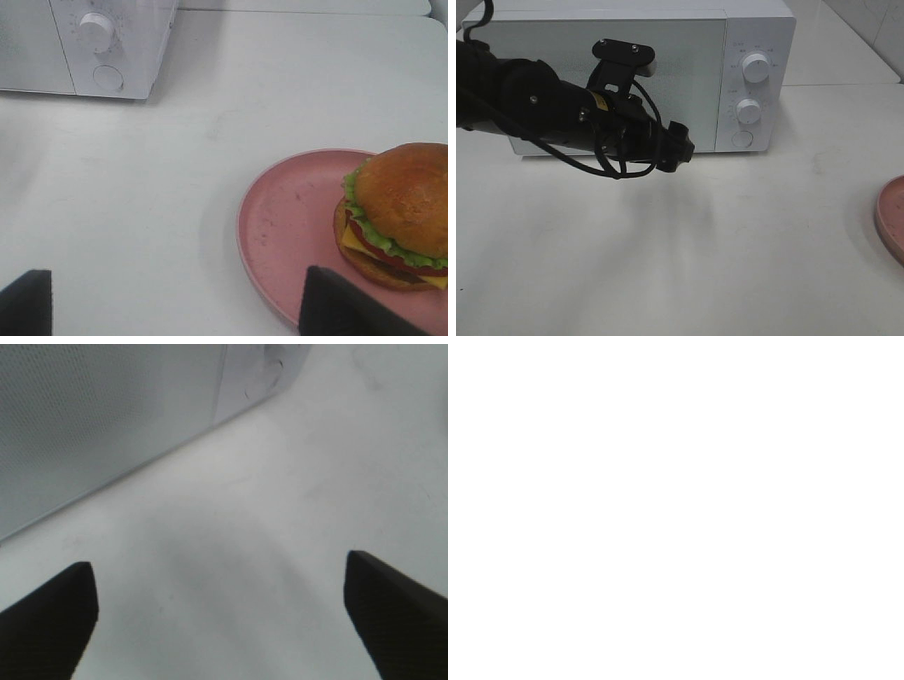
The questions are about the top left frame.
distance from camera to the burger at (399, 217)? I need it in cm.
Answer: 30.2 cm
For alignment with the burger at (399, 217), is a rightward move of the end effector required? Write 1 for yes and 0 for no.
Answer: 1
